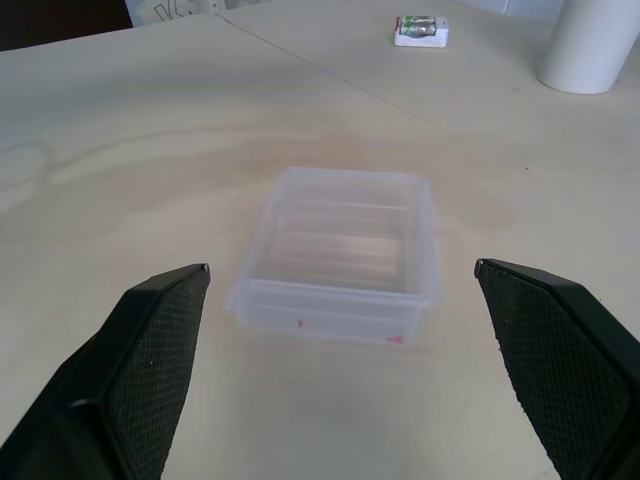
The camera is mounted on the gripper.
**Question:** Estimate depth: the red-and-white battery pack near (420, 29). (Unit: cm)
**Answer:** roughly 58.2 cm

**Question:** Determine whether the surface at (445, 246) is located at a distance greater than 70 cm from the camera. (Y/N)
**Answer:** N

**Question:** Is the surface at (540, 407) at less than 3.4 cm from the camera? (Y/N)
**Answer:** N

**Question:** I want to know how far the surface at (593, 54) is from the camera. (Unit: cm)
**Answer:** roughly 43.7 cm

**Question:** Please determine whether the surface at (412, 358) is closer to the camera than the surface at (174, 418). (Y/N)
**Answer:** N

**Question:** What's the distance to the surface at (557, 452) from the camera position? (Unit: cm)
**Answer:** roughly 7.0 cm

